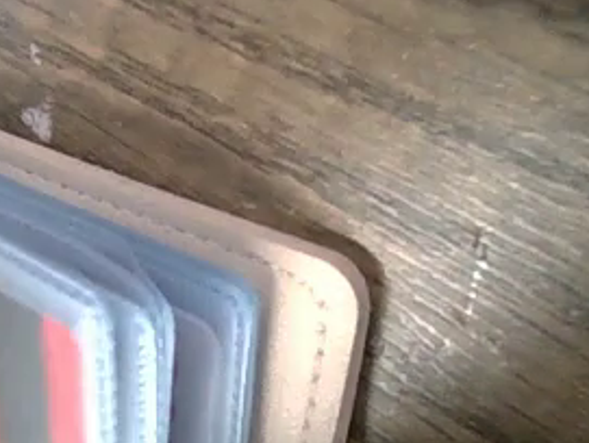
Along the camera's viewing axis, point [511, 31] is 3 inches out.
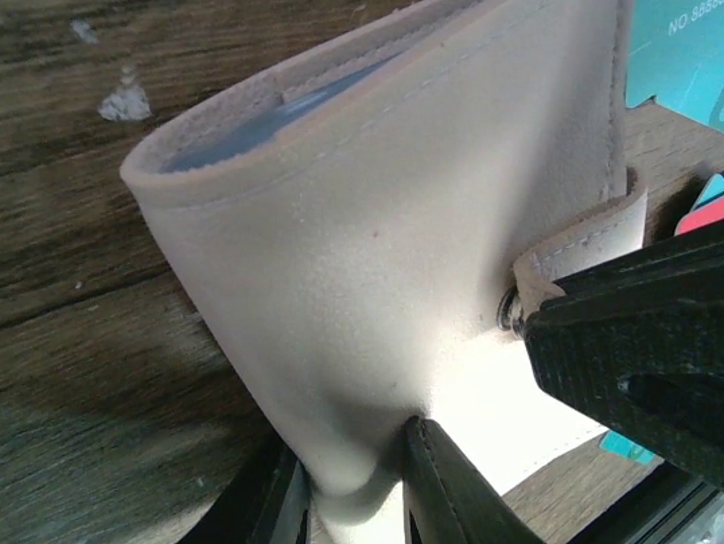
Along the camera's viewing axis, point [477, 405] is 4 inches out.
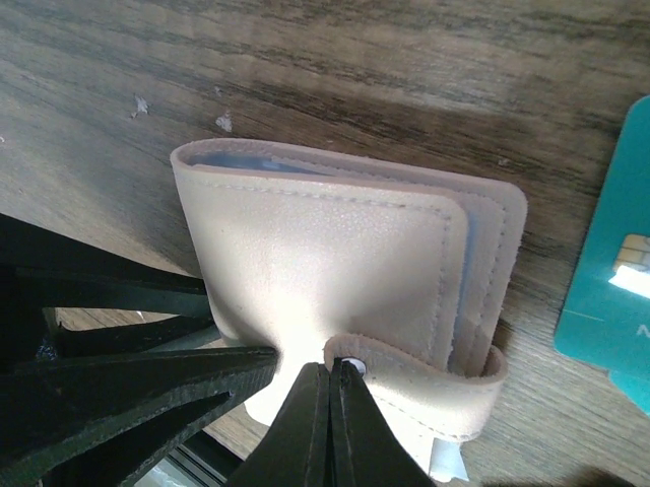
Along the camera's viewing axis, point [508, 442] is 4 inches out.
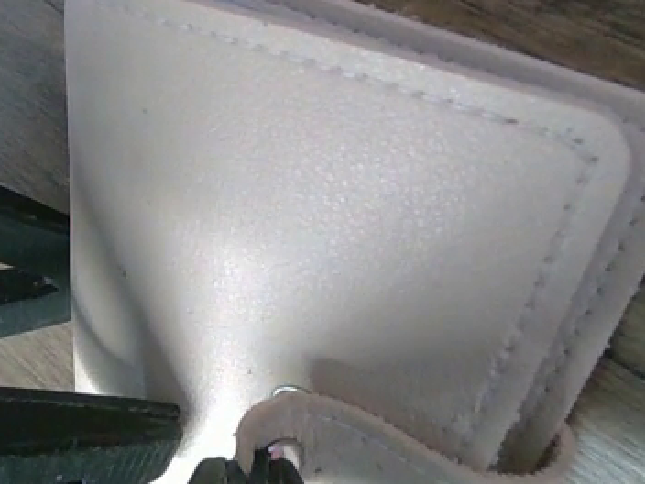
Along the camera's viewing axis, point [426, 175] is 3 inches out.
